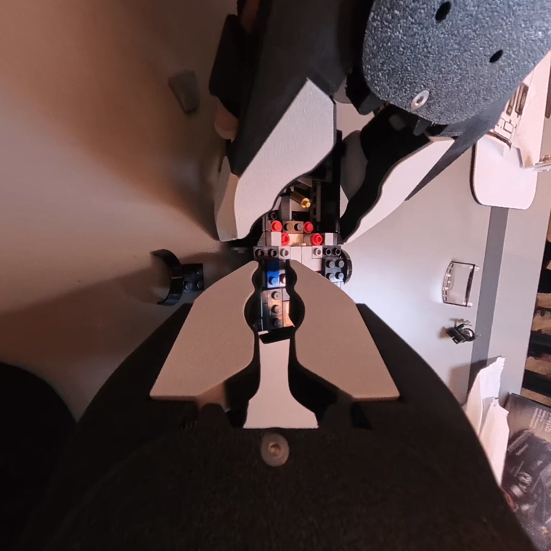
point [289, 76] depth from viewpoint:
7 cm
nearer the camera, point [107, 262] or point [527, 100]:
Point [107, 262]
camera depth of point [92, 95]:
12 cm
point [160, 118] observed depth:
13 cm
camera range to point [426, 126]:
10 cm
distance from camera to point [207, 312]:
9 cm
